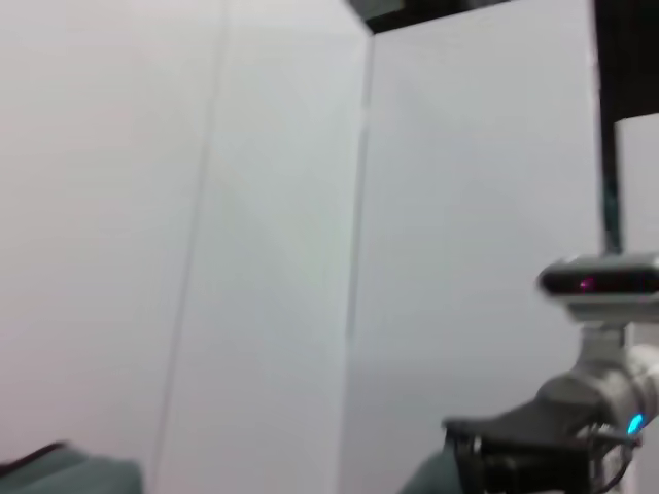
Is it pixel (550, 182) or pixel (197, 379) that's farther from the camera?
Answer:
pixel (550, 182)
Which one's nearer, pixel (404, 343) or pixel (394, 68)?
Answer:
pixel (404, 343)
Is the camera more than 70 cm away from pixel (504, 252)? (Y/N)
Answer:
Y
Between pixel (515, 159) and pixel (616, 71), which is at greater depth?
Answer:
pixel (616, 71)
